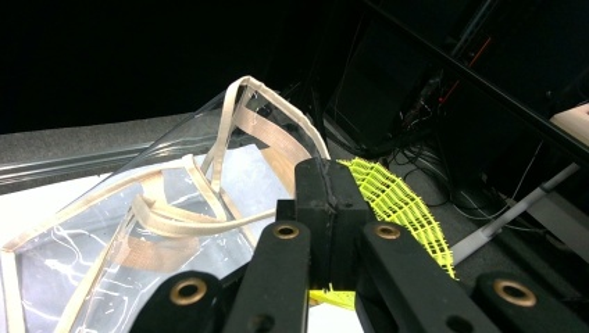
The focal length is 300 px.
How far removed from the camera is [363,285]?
3.07 inches

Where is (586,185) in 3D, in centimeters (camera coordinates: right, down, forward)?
(111.3, 7.3, 114.2)

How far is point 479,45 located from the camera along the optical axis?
1.51 m

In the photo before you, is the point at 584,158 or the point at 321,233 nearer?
the point at 321,233

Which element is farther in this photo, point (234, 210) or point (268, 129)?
point (234, 210)

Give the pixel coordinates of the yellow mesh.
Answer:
[388, 199]

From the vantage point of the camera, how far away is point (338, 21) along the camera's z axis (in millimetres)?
1181

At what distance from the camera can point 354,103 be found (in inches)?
63.77

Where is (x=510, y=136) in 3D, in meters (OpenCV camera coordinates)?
(0.943, -0.129, 1.306)

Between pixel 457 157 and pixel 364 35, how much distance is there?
0.83 meters

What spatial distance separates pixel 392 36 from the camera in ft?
4.37

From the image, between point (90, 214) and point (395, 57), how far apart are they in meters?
1.36

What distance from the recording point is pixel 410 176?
1.65 metres

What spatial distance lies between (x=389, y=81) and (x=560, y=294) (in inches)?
48.85

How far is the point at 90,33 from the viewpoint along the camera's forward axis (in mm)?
924

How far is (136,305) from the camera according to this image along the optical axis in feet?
1.03

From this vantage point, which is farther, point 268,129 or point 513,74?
point 513,74

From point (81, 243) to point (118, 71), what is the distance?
3.073 ft
